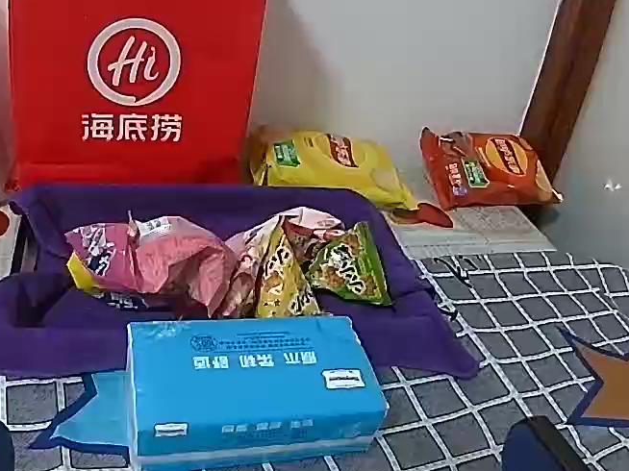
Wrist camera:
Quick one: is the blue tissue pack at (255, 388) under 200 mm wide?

yes

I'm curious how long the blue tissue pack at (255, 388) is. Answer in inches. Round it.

Roughly 6 in.

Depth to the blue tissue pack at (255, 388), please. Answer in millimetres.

I'd say 347 mm.

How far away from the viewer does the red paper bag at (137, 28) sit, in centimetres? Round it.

About 49 cm from the camera.

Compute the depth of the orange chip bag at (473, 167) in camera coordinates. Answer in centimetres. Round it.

Its depth is about 71 cm.

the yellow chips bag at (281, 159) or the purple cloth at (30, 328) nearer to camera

the purple cloth

